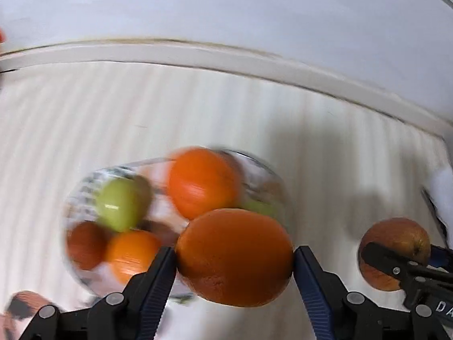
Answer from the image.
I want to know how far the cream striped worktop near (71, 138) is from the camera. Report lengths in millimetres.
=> From the viewpoint of this photo, the cream striped worktop near (71, 138) is 310 mm away.
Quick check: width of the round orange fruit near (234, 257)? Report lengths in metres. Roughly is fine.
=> The physical width of the round orange fruit near (234, 257) comes out to 0.06 m.
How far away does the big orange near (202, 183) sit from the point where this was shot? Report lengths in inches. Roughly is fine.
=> The z-distance from the camera to the big orange near (202, 183) is 9 in.
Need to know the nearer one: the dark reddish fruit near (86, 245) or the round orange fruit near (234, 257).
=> Between the dark reddish fruit near (86, 245) and the round orange fruit near (234, 257), the one that comes first in depth is the round orange fruit.
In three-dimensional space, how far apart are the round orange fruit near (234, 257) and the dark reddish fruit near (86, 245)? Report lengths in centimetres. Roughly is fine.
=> distance from the round orange fruit near (234, 257) to the dark reddish fruit near (86, 245) is roughly 19 cm
